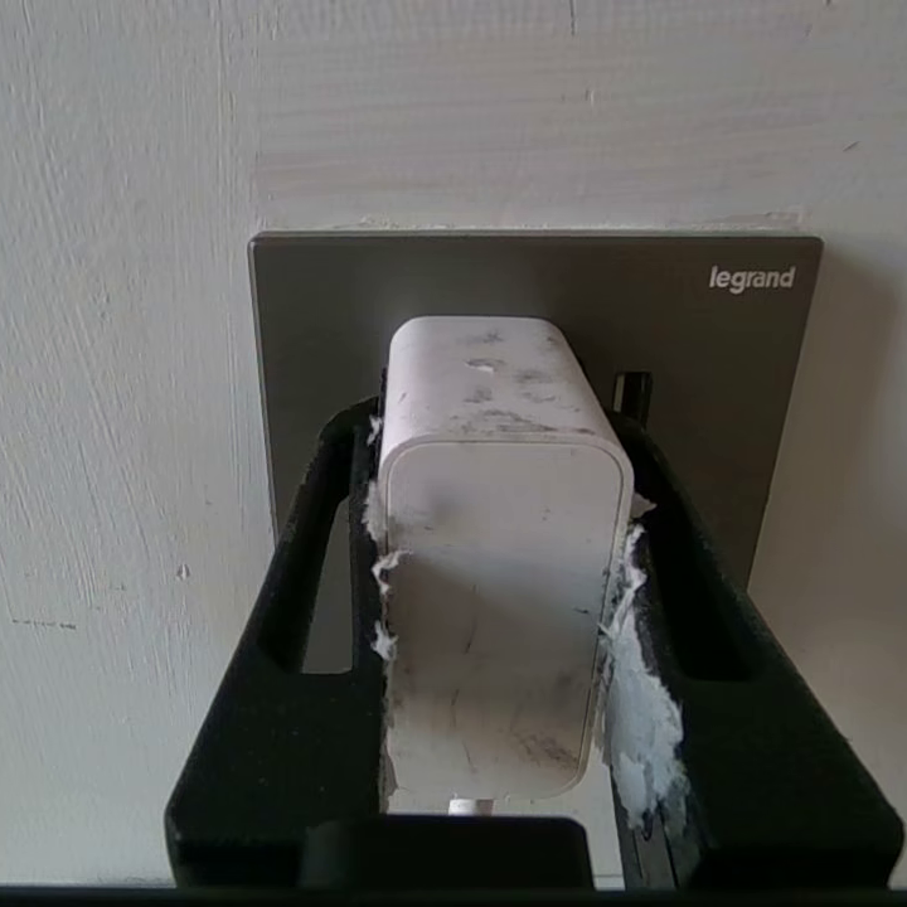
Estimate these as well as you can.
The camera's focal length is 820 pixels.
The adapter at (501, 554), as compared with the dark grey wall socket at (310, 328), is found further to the right in the image.
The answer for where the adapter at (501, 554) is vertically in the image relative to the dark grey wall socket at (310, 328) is down.
